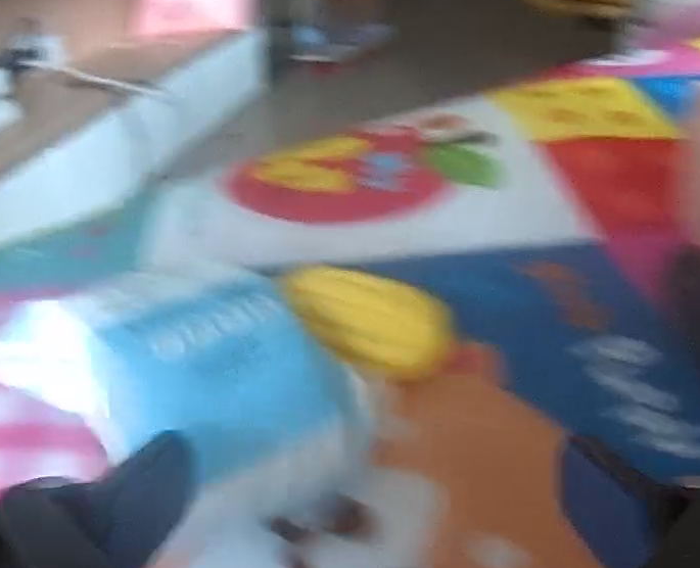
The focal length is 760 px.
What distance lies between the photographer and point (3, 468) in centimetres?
21.2

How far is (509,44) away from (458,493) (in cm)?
272.7

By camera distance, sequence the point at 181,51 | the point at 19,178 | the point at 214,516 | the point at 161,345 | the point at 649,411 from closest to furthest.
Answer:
the point at 214,516, the point at 161,345, the point at 649,411, the point at 19,178, the point at 181,51

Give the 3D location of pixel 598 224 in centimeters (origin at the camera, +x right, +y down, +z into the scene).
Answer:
(11.2, -2.7, 33.2)

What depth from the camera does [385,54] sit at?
2.651 meters

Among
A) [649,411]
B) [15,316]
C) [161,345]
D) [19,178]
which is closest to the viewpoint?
[161,345]

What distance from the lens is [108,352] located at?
0.637 feet

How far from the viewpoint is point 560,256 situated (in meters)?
0.309

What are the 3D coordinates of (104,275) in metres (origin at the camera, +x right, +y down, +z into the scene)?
(-0.104, -0.003, 0.313)

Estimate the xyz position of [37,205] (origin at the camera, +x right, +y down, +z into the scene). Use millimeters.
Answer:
(-592, -144, 1359)

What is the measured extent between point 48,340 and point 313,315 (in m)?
0.082

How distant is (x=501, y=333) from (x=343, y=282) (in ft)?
0.202

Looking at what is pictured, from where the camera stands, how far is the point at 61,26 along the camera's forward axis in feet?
5.911

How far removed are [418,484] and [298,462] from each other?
0.039 metres

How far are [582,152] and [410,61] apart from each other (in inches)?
89.75

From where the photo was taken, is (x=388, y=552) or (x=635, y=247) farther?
(x=635, y=247)

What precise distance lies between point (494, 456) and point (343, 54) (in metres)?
2.512

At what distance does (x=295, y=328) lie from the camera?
0.205m

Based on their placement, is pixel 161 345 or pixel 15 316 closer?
pixel 161 345

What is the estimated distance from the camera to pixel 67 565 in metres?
0.077

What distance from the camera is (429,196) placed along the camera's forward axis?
14.01 inches

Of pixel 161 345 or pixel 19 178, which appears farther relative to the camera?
pixel 19 178

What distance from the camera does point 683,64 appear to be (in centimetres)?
50.8
